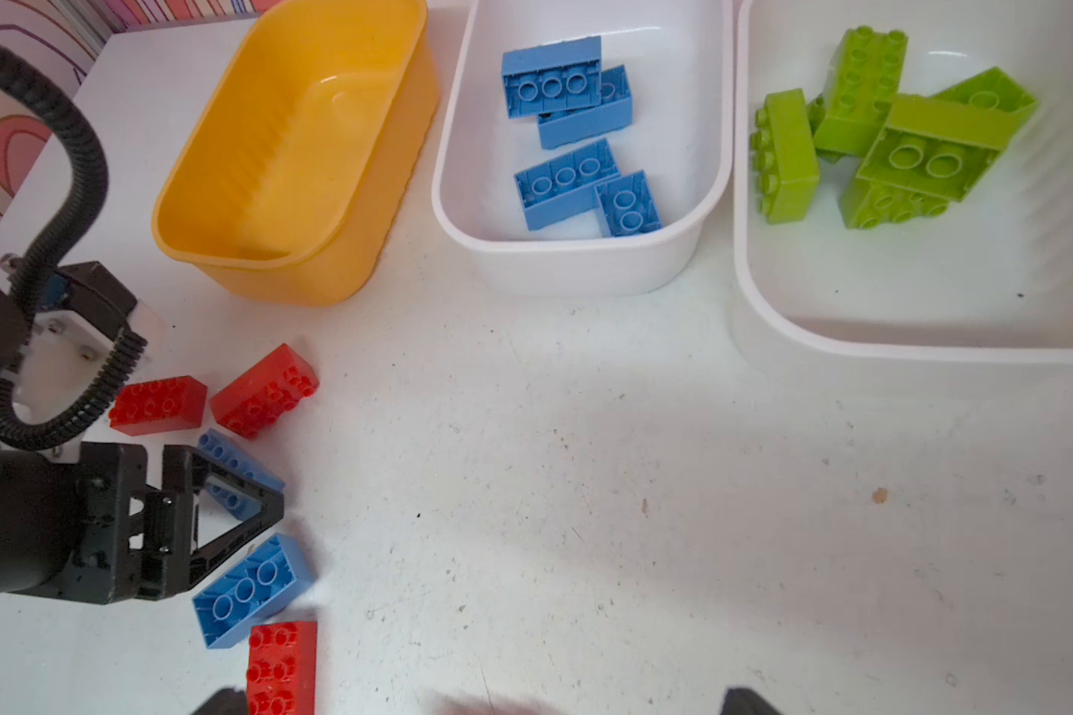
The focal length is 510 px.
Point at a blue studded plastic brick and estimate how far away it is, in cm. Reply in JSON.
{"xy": [554, 187], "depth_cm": 34.1}
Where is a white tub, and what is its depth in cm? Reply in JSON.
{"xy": [664, 23], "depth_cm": 37.1}
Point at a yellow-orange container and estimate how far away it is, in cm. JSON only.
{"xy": [282, 193], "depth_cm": 43.2}
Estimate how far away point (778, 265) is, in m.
0.297
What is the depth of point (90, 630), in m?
0.340
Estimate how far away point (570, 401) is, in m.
0.306
